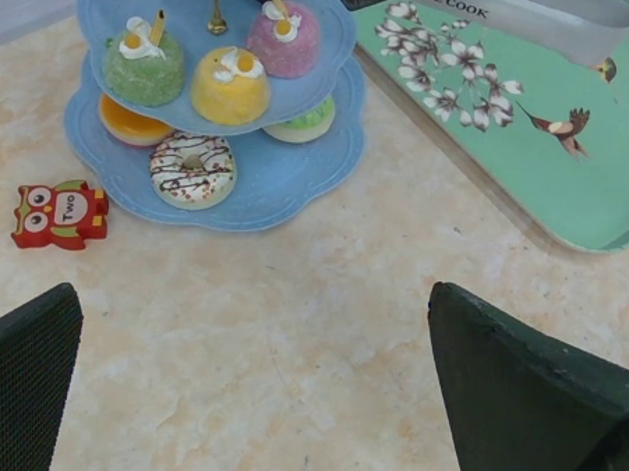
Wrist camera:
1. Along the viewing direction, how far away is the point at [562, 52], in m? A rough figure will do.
approximately 0.29 meters
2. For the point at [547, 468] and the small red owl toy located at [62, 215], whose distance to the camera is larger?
the small red owl toy located at [62, 215]
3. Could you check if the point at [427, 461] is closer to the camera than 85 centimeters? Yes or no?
yes
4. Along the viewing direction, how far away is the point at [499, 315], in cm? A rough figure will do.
approximately 12 centimeters
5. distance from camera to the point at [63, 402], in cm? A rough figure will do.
approximately 13 centimeters
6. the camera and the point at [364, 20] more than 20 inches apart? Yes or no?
yes
